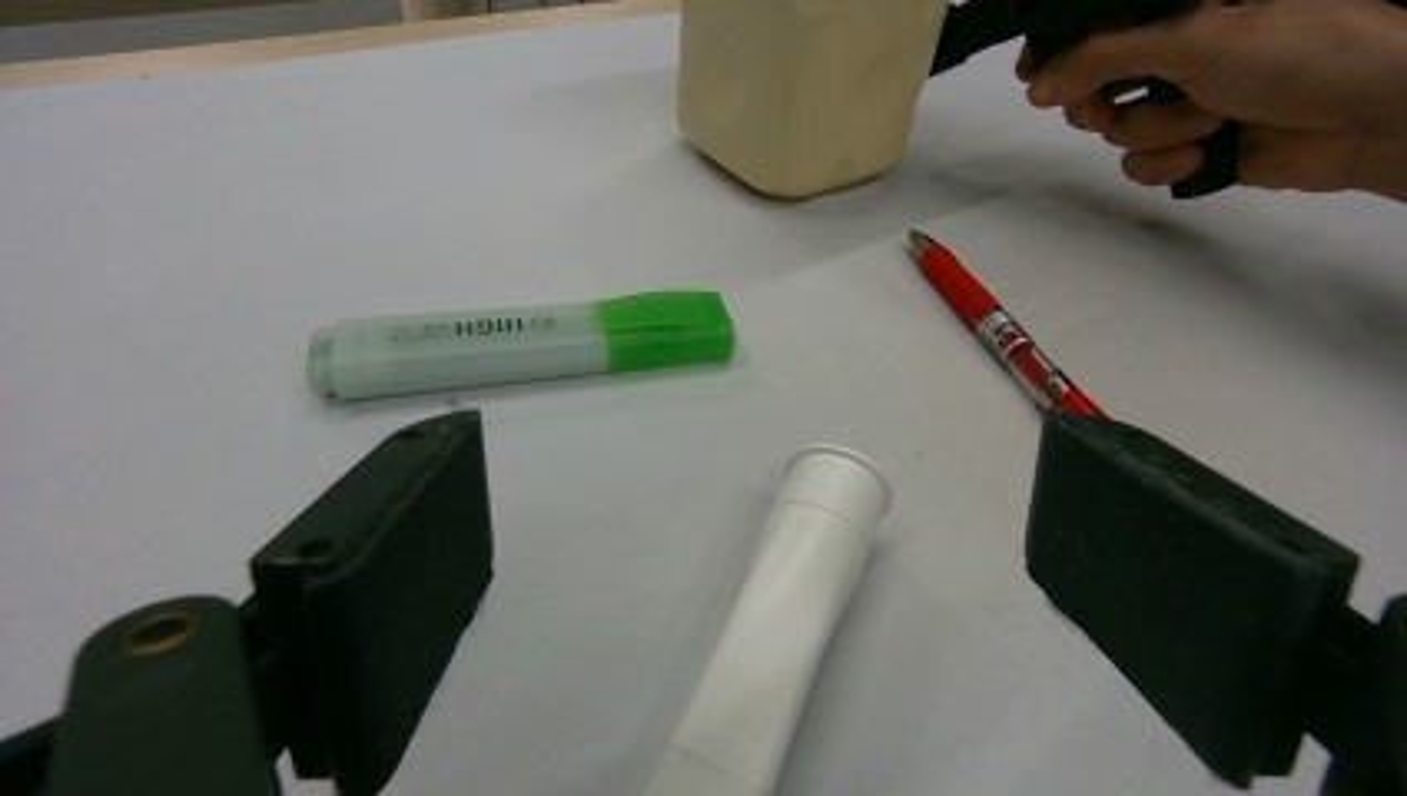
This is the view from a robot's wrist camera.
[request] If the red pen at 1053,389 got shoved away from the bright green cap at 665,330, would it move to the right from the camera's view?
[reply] yes
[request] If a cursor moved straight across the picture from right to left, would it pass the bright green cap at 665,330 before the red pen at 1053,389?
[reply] no
